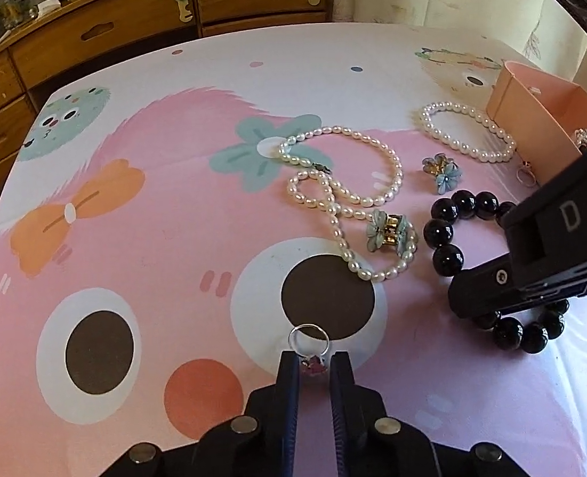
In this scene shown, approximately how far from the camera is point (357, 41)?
312 millimetres

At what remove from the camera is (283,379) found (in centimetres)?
9.6

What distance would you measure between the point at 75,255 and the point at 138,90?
0.593ft

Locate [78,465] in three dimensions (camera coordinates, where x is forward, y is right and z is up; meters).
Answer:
(0.096, -0.099, -0.096)

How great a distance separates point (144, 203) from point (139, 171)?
1.22 inches

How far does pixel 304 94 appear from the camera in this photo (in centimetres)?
23.8

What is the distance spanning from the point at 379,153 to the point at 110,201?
0.555 ft

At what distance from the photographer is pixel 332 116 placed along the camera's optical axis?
22.0cm

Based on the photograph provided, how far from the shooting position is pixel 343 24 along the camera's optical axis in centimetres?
35.1

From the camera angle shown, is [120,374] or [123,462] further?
[120,374]

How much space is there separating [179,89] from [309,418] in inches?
10.46

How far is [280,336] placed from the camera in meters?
0.132

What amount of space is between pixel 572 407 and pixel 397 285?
117 millimetres

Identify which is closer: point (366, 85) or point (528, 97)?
point (528, 97)

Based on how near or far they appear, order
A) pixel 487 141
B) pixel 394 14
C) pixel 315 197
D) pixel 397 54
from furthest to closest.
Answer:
1. pixel 394 14
2. pixel 397 54
3. pixel 487 141
4. pixel 315 197

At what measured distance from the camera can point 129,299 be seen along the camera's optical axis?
0.143 metres

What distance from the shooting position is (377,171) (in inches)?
7.34

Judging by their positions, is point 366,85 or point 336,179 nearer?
point 336,179

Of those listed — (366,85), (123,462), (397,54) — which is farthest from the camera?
(397,54)

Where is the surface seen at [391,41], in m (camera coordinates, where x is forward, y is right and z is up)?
(0.320, 0.108, 0.233)

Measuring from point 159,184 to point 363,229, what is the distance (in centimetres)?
12.2

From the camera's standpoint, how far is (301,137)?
0.200 metres

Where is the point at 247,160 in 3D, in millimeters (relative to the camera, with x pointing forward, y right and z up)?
(193, -28, 47)
